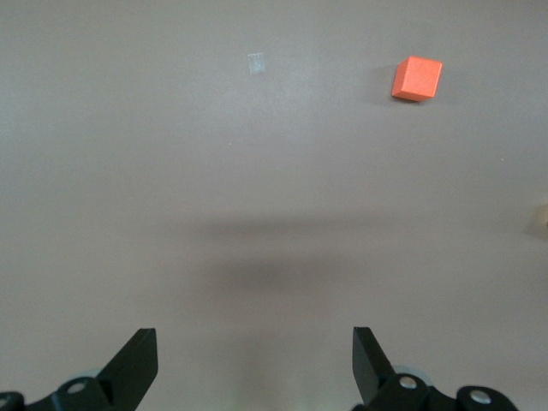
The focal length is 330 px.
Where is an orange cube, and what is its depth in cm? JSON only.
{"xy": [417, 77], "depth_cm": 47.6}
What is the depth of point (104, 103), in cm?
53.1
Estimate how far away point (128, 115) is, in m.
0.534
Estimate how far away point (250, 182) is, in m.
0.553
